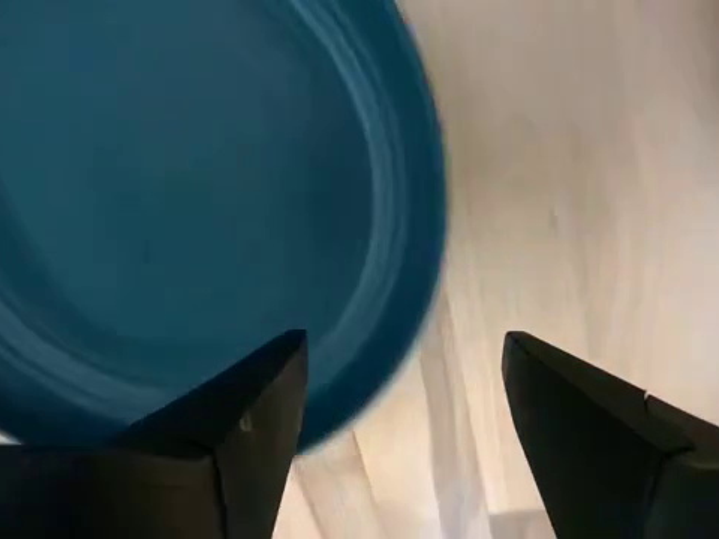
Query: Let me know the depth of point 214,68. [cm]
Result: 15.1
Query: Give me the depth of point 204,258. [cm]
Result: 17.0
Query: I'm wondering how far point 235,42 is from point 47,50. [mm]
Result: 62
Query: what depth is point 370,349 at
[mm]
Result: 161
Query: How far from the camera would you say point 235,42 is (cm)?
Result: 14.7
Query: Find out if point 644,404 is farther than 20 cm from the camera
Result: No
